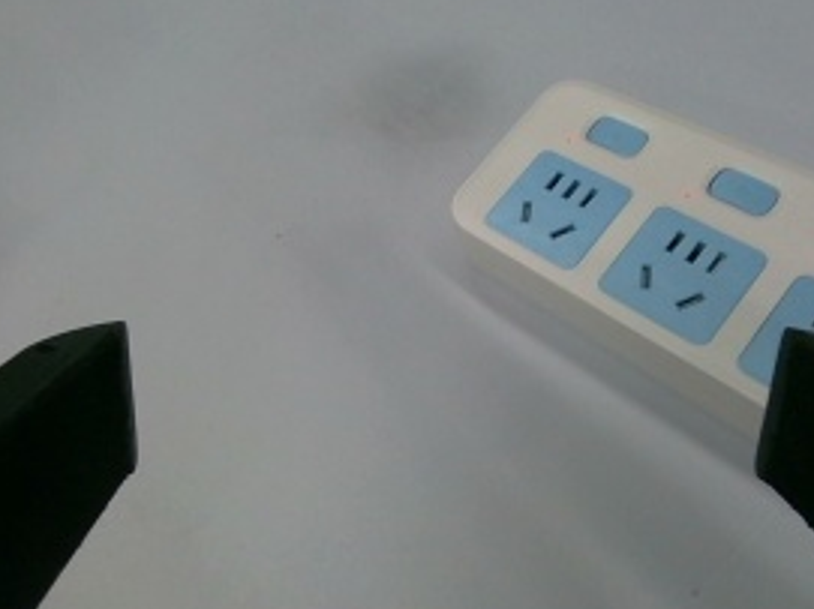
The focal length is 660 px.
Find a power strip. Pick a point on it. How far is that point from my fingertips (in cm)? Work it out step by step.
Where the fingertips would meet: at (429, 331), depth ≈ 11.2 cm
Power strip: at (689, 244), depth ≈ 18.6 cm
Forward = object depth − fingertip depth = 18.6 − 11.2 = 7.4 cm
Right of the fingertips ≈ 8.0 cm
Down from the fingertips ≈ -2.1 cm
Distance = √(forward² + right² + down²) = √(7.4² + 8.0² + (-2.1)²) = 11.1 cm
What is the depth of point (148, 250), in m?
0.284
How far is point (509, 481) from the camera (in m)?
0.199
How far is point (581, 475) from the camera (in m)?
0.193
